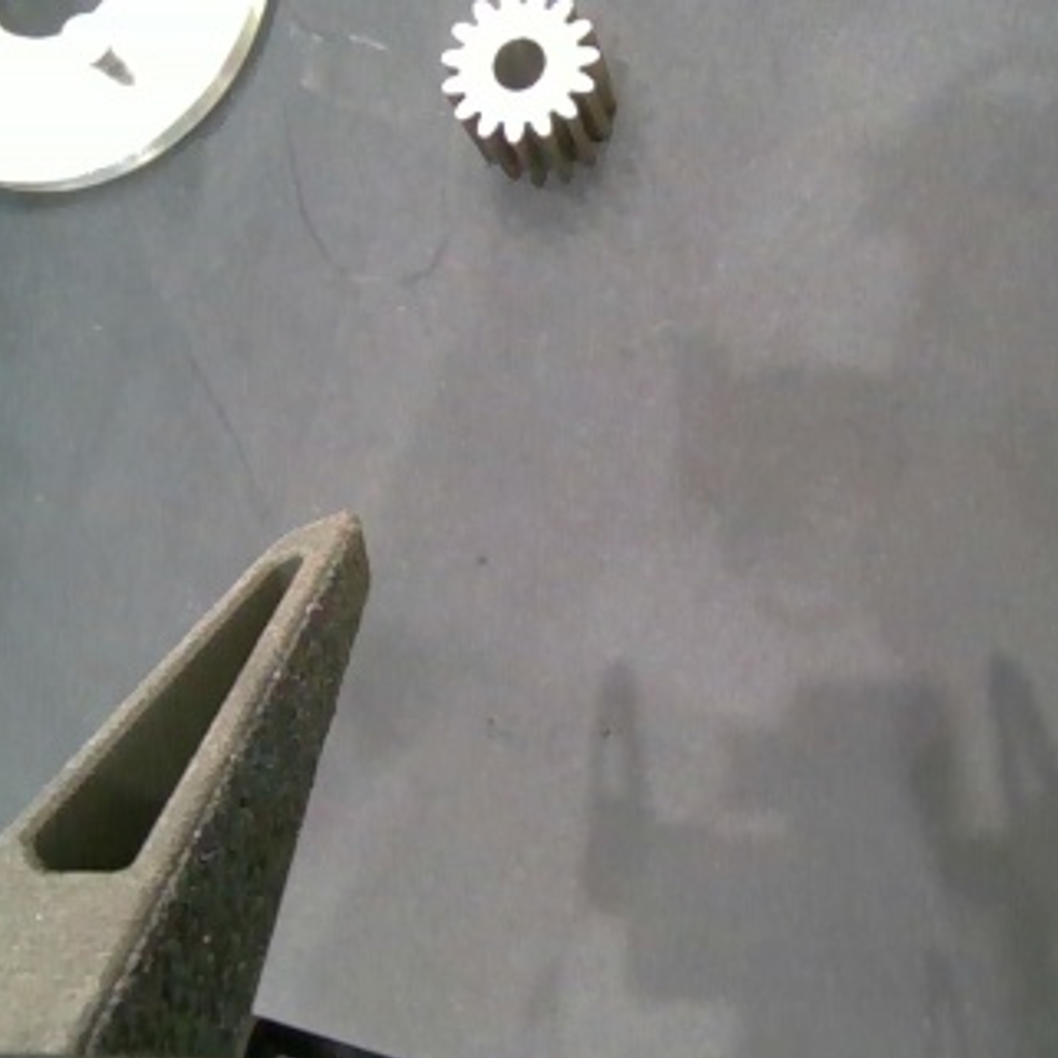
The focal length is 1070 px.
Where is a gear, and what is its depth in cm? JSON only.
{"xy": [529, 84], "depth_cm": 28.6}
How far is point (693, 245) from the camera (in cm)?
29.5
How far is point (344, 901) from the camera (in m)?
0.299
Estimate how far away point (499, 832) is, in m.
0.294
